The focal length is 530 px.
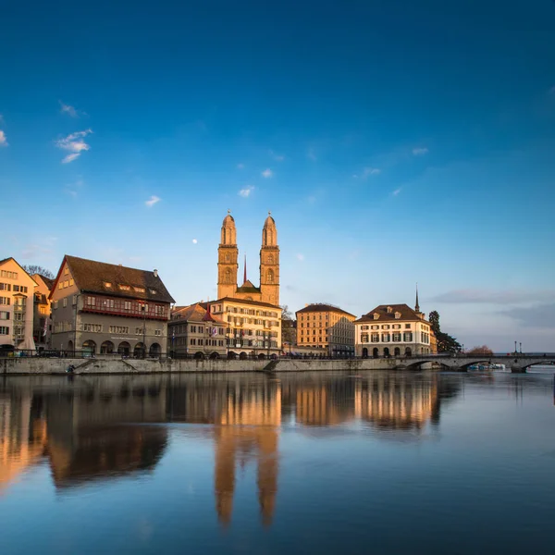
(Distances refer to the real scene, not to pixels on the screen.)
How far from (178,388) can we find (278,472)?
29.9 meters

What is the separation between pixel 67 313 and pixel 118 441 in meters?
60.7

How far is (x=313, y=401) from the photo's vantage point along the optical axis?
32.6 m

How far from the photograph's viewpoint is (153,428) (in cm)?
1997

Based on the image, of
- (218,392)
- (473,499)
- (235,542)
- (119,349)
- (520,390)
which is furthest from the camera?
(119,349)

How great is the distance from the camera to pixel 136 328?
253 ft

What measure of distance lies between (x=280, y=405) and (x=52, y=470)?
17.7m

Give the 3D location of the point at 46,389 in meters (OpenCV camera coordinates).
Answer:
(-16.31, 7.94, 37.41)

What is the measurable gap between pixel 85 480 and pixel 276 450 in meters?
5.89

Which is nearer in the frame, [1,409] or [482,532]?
[482,532]

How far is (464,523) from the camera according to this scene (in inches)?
392

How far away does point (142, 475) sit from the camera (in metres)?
12.9

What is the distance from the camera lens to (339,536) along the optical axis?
9.18m

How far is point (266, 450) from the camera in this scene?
16.0 meters

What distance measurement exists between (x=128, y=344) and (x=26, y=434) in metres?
60.1

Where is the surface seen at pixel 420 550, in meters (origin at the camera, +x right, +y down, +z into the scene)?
(2.33, 4.47, 8.65)

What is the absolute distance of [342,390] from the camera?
4278 centimetres

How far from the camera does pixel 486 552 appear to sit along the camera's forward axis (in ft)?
28.4

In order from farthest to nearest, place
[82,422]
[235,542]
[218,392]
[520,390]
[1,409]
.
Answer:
1. [520,390]
2. [218,392]
3. [1,409]
4. [82,422]
5. [235,542]

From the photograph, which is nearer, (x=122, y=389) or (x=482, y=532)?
(x=482, y=532)

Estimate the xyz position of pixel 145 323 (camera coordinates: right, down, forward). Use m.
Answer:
(-19.59, 6.81, 78.69)

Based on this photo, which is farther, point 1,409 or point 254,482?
point 1,409

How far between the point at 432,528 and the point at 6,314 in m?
70.8
